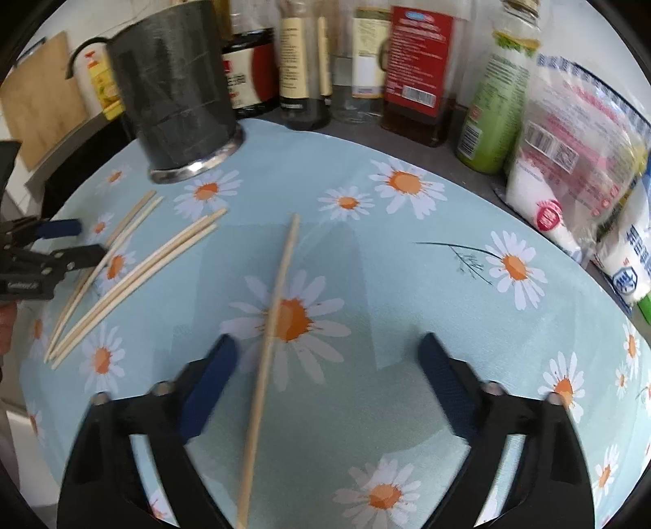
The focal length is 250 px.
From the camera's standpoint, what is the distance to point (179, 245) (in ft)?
0.50

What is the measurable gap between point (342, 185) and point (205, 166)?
129mm

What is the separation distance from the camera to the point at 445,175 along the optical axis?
0.625 ft

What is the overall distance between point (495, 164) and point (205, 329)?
0.27 metres

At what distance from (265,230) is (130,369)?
0.12m

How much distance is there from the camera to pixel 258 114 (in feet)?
0.86

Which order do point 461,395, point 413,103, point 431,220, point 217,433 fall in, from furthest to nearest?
1. point 413,103
2. point 431,220
3. point 217,433
4. point 461,395

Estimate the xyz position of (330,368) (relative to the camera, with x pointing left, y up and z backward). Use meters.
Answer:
(-0.003, -0.046, -0.112)

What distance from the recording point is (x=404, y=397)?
0.339 feet

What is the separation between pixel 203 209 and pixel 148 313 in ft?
0.29

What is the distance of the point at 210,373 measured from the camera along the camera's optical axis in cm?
8.6

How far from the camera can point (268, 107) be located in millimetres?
263

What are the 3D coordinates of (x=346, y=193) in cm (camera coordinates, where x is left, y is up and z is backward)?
(-1.6, 5.6, -17.5)

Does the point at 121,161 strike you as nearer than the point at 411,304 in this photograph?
No

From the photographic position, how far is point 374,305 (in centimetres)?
12.9

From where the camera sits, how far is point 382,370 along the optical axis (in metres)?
0.11

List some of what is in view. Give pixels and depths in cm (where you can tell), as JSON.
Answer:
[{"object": "single chopstick", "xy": [273, 326], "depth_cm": 12.4}, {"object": "holder", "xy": [174, 89], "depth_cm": 13.0}, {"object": "wooden board", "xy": [44, 97]}, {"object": "green bottle", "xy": [492, 101], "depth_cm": 13.9}]

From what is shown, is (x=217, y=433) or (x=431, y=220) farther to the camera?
(x=431, y=220)
